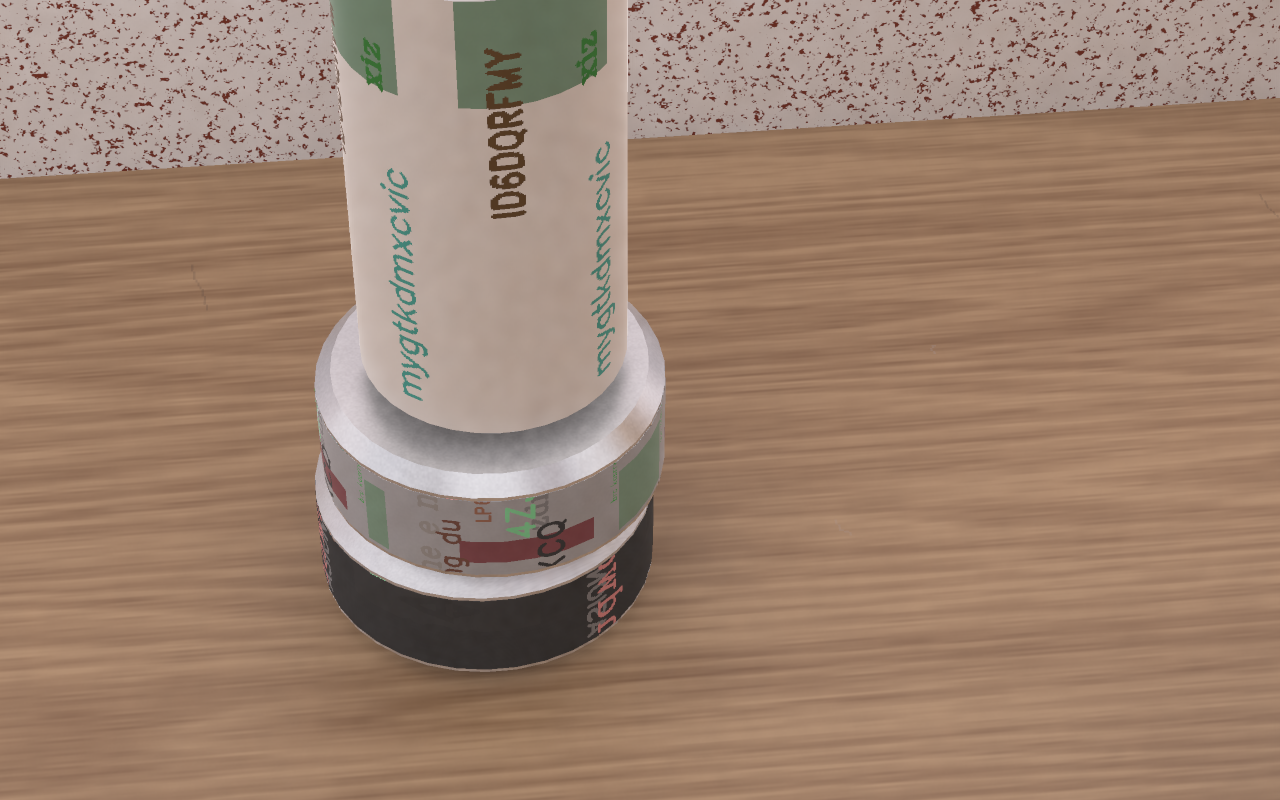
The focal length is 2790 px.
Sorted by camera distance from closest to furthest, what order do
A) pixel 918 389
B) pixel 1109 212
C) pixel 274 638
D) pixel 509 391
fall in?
pixel 509 391 < pixel 274 638 < pixel 918 389 < pixel 1109 212

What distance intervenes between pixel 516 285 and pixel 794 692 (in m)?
0.139

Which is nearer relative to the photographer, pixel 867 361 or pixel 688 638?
pixel 688 638

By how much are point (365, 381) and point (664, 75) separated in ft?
0.664

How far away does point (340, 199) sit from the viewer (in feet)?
2.714

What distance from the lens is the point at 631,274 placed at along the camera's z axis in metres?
0.803

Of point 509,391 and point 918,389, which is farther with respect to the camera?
point 918,389

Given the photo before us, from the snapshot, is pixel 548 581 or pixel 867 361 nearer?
pixel 548 581

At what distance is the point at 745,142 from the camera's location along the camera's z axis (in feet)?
2.781

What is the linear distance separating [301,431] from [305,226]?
0.282 feet

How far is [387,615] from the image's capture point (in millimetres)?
685

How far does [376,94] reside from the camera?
1.933ft

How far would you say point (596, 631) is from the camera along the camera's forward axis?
695 millimetres

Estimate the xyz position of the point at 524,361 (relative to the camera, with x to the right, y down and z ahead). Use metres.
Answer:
(-0.026, -0.009, 0.633)

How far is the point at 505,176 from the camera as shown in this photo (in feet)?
1.953

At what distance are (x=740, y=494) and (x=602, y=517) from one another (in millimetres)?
83

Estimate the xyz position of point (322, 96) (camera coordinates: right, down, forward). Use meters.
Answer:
(-0.094, -0.090, 0.825)

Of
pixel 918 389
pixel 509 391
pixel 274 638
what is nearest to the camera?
pixel 509 391

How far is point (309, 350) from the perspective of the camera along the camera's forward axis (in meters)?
0.780

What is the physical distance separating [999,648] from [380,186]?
0.206 metres

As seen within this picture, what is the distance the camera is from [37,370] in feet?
2.537

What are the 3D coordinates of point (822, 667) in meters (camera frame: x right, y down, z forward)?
(0.046, 0.067, 0.697)

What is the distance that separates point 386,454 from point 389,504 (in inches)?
0.51
